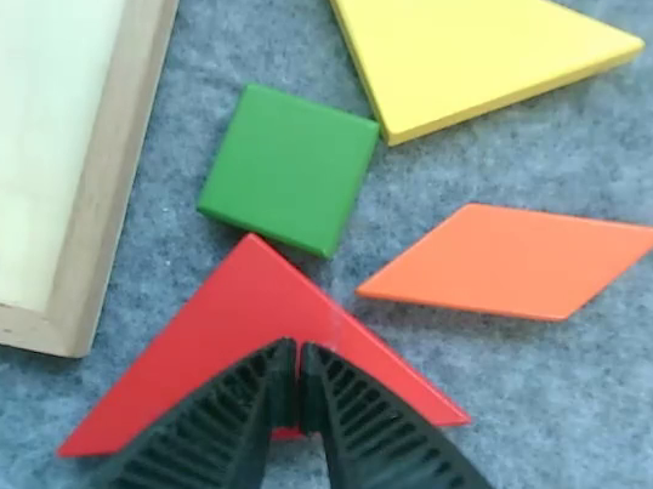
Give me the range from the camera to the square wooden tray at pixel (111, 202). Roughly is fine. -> Somewhere near 0.13 meters.
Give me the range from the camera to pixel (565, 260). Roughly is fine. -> Somewhere near 0.13 meters.
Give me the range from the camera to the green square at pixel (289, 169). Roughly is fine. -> Somewhere near 0.13 meters.
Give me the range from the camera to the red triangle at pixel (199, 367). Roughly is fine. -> Somewhere near 0.13 meters.
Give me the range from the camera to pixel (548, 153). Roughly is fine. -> Somewhere near 0.14 meters.
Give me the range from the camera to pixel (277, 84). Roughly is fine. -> Somewhere near 0.15 meters.
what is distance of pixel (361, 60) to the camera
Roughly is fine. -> I'd estimate 0.14 meters.
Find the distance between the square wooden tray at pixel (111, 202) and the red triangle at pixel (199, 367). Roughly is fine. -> Around 0.05 meters, point to point.
